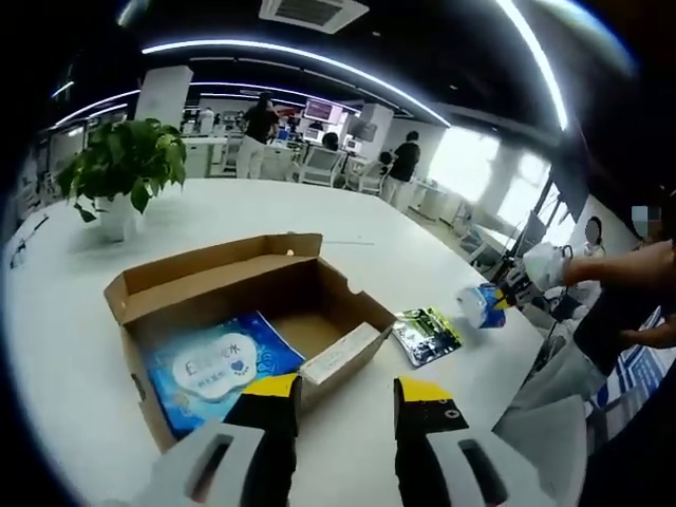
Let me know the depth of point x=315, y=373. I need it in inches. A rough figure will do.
Looks like 8 in.
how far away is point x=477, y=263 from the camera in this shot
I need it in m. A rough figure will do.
2.12 m.
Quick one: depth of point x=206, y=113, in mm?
It's roughly 3171 mm from the lens.
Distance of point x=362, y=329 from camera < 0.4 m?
Yes.
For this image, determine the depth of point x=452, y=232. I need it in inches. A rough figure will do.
About 155 in from the camera.
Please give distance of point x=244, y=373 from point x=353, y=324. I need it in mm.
I get 170 mm.
